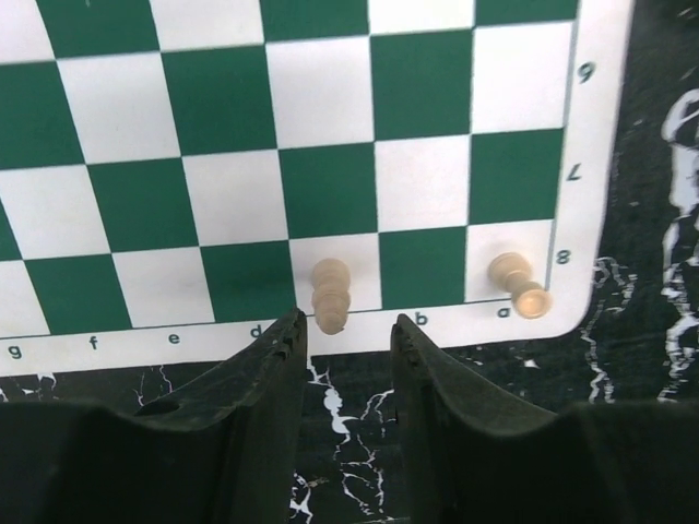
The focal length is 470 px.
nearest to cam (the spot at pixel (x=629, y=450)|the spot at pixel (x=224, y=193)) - the spot at pixel (x=629, y=450)
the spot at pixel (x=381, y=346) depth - 8.6 in
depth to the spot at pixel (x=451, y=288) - 8.2 in
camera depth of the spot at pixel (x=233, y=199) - 7.4 in
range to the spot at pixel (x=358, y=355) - 8.7 in
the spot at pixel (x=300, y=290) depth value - 8.1 in
